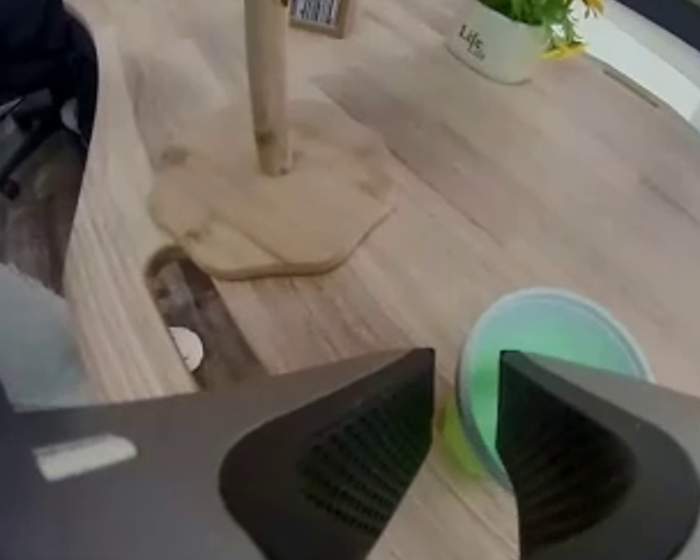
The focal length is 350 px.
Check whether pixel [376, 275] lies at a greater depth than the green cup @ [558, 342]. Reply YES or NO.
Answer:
YES
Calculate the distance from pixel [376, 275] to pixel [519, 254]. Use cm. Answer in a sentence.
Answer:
Measured in 3D, the distance from pixel [376, 275] to pixel [519, 254] is 9.9 cm.
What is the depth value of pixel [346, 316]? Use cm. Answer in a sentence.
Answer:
Measured from the camera, pixel [346, 316] is 19.4 cm away.
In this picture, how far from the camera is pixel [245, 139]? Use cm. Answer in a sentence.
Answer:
From the lens, pixel [245, 139] is about 24.3 cm away.
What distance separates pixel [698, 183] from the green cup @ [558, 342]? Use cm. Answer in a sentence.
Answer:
A straight line from pixel [698, 183] to the green cup @ [558, 342] would be 39.7 cm long.
